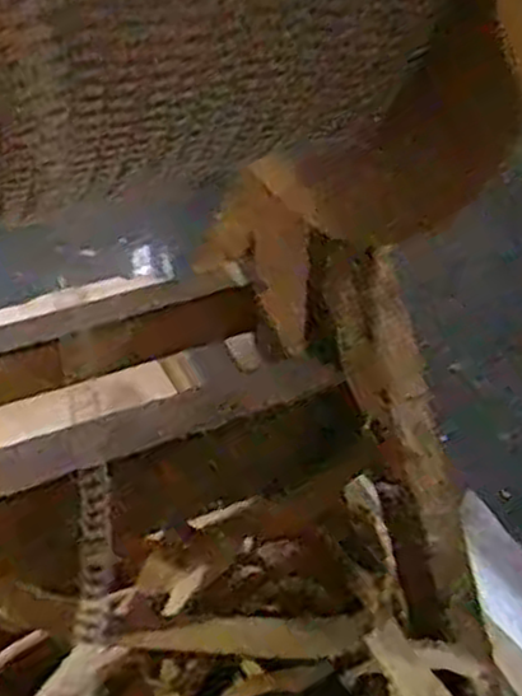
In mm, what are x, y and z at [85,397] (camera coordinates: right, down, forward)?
(-169, 48, 907)

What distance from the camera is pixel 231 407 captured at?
2.346ft

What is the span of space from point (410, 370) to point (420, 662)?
7.93 inches

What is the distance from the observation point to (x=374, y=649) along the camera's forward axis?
68.3 centimetres

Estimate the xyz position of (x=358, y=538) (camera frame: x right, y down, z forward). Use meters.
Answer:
(0.069, 0.137, 0.687)

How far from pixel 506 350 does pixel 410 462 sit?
0.490m

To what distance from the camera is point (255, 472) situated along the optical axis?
0.703m

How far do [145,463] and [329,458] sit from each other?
13.8cm

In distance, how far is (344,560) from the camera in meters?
0.690

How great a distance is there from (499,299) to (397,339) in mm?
487

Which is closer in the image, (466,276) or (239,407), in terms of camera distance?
(239,407)

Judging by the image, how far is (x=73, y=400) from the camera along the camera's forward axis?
913 millimetres

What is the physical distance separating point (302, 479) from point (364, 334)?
119mm

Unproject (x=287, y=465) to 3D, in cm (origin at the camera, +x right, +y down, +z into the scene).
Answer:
(1.9, 8.6, 69.8)

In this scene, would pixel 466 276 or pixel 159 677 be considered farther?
pixel 466 276

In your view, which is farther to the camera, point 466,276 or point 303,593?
point 466,276

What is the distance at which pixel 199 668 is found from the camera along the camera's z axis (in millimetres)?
676

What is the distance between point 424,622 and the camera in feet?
2.219

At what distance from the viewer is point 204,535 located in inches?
27.81

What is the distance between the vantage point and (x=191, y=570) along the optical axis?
708mm

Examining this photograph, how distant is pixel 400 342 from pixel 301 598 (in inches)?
7.92
